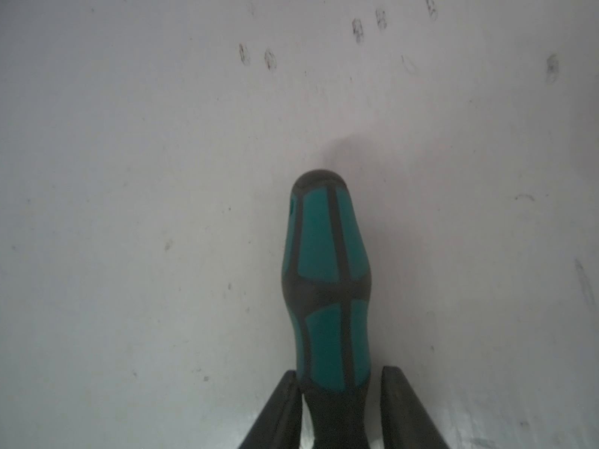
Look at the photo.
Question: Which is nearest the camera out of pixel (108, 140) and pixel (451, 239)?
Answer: pixel (451, 239)

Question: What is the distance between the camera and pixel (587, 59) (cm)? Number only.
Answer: 8.6

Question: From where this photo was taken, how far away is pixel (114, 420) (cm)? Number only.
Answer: 12.1

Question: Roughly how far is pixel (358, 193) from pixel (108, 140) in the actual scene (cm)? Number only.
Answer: 13.0

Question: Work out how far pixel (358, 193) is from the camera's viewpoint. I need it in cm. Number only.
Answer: 10.3

